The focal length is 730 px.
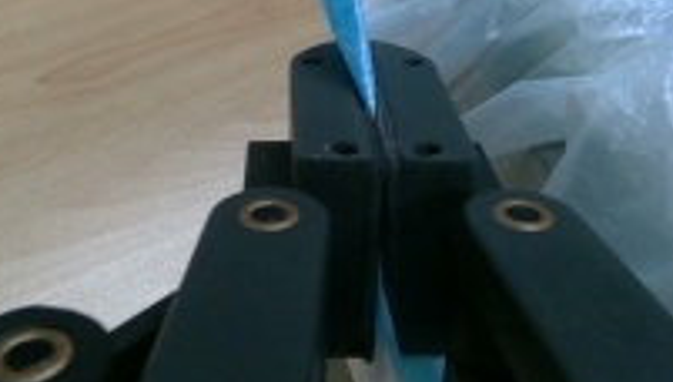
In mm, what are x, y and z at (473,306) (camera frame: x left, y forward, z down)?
(-15, 80, 12)

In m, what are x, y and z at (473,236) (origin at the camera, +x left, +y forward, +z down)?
(-0.014, 0.076, 0.005)

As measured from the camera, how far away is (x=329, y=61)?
0.381 feet

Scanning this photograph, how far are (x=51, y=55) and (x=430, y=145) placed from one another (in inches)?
10.06

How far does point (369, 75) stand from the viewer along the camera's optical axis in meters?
0.107

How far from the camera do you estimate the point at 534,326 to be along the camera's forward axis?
6.3cm

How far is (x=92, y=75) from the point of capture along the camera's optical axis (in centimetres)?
30.6

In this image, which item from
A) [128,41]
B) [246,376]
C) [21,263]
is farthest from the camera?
[128,41]

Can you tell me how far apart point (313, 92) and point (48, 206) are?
19.6cm

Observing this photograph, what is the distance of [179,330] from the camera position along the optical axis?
0.201ft

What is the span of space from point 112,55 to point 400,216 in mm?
260

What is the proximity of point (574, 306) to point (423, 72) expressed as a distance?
0.177ft

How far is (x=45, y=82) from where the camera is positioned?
11.55 inches

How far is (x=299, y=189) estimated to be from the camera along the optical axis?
3.43 inches

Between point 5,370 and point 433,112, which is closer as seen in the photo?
point 5,370

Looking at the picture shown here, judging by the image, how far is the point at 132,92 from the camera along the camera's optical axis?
0.309 meters

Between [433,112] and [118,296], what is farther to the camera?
[118,296]

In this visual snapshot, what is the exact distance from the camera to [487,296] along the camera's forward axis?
0.072 m

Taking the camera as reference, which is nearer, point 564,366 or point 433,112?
point 564,366

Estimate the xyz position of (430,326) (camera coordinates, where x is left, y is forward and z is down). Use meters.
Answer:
(-0.011, 0.092, 0.016)

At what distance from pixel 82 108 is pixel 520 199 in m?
0.250

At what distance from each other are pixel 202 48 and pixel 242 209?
0.275m

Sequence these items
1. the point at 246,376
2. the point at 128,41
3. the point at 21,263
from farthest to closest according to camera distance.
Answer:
the point at 128,41 → the point at 21,263 → the point at 246,376
